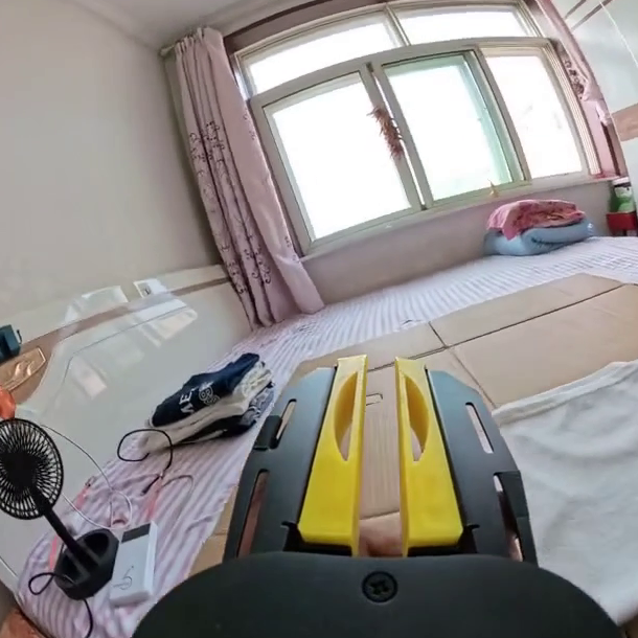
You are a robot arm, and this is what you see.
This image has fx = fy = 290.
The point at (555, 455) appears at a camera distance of 13.9 in.
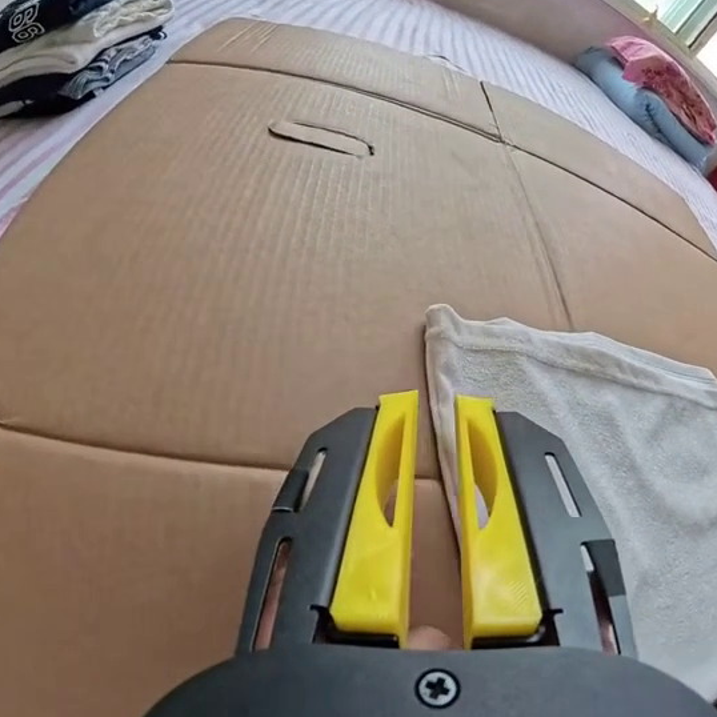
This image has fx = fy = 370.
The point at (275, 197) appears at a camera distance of 16.7 in.
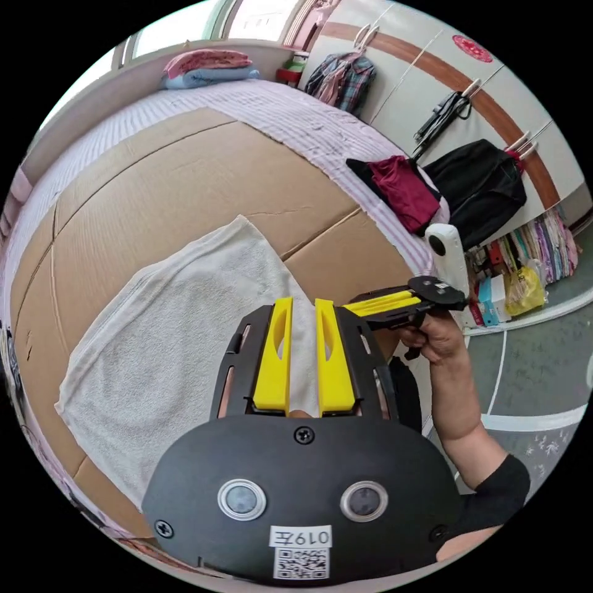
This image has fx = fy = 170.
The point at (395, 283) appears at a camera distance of 16.3 in.
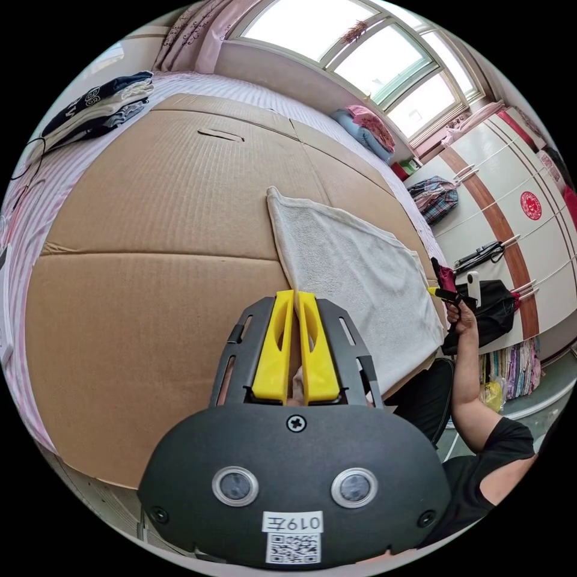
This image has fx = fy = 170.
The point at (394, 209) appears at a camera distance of 35.2 in.
